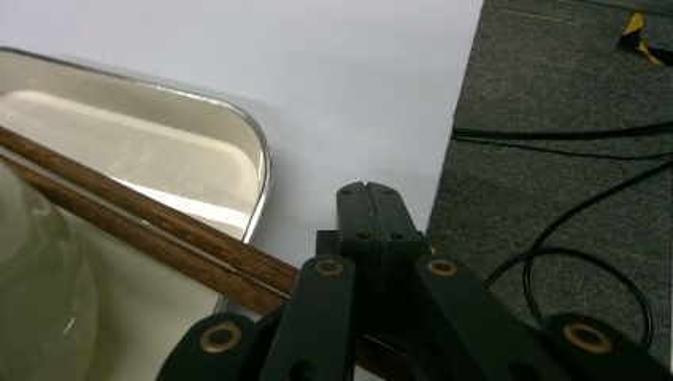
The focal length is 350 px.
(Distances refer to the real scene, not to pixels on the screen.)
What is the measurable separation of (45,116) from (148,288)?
9.2 cm

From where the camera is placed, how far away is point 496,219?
0.740 meters

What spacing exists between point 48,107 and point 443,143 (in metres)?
0.165

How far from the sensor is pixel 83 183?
10.4 cm

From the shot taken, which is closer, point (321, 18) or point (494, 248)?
point (321, 18)

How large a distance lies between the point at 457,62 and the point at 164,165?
125 mm

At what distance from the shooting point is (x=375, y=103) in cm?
13.7

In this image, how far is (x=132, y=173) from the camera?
13.2 cm

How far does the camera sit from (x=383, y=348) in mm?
79

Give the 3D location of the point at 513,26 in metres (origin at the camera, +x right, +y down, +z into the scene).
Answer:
(0.471, -0.435, 0.906)

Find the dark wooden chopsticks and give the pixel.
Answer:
(149, 230)

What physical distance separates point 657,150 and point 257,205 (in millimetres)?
1002

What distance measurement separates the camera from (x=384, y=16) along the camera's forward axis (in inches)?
5.93

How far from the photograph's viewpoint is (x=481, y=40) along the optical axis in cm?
89.7

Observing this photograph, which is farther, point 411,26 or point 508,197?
point 508,197

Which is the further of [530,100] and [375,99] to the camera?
[530,100]

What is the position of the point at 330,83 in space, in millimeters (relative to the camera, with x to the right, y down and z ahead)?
(-2, -44, 141)

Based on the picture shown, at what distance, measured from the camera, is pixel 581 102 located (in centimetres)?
82.0
